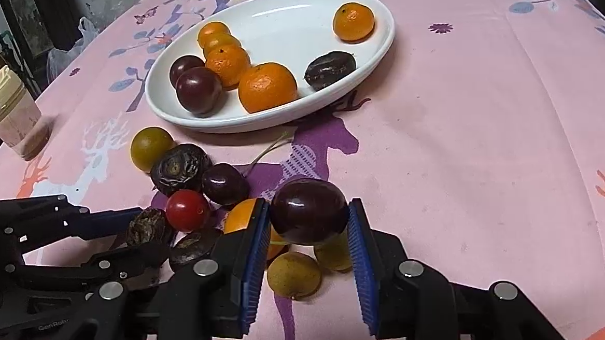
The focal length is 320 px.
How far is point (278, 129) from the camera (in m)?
0.244
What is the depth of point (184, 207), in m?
0.185
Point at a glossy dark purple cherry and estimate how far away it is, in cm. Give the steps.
Position in the image: (309, 211)
Opposite edges: (304, 245), (313, 178)
Apparent size = sqrt((313 - 304)^2 + (245 - 178)^2) = 68 px
Actual size ≈ 2.7 cm
Depth = focal length * actual size / apparent size = 320 * 2.7 / 68 = 12.7 cm
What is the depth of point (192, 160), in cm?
21.8
